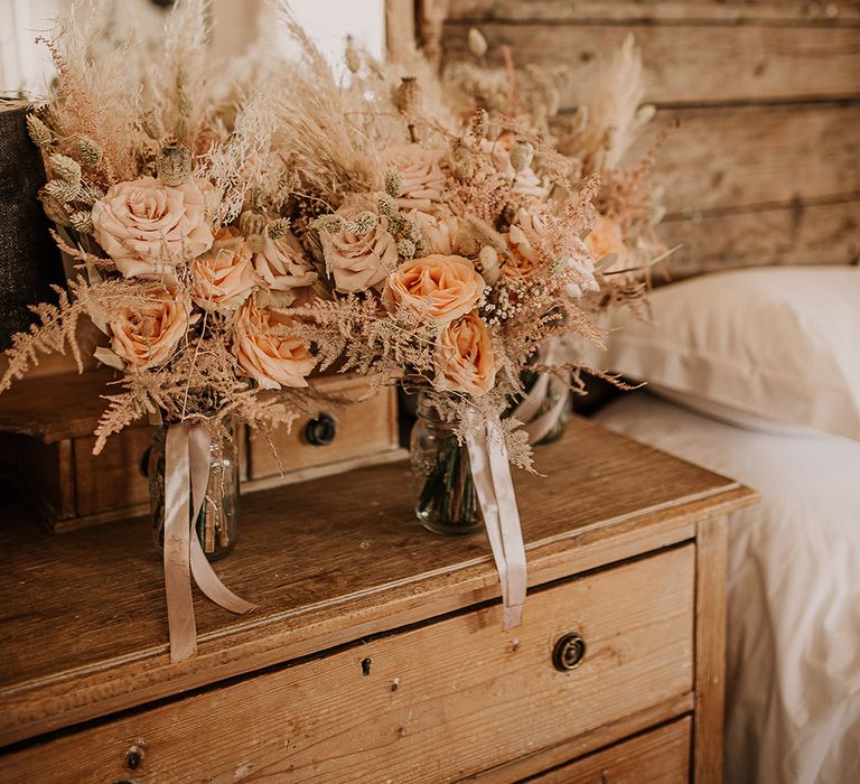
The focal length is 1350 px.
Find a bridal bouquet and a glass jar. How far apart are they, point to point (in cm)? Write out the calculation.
Bridal bouquet: pixel (440, 271), depth ≈ 100.5 cm
Glass jar: pixel (441, 475), depth ≈ 112.9 cm
Difference in the image plane ≈ 16.0 cm
Depth difference = 112.9 − 100.5 = 12.4 cm
Straight-line distance = √(difference in the image plane² + depth difference²) = √(16.0² + 12.4²) = 20.2 cm
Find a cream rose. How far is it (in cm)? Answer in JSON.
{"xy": [151, 226], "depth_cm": 96.2}
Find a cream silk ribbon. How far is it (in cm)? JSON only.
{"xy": [185, 537], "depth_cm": 102.9}
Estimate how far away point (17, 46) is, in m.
1.215
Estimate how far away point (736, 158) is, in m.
1.756
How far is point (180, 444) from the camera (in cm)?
103.5
